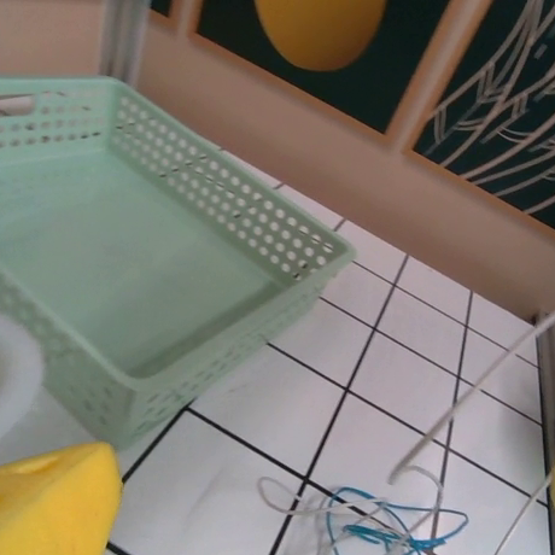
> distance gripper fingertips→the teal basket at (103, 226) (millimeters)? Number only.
423
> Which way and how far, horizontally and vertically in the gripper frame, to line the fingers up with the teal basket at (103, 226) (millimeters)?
216 to the left and 70 down
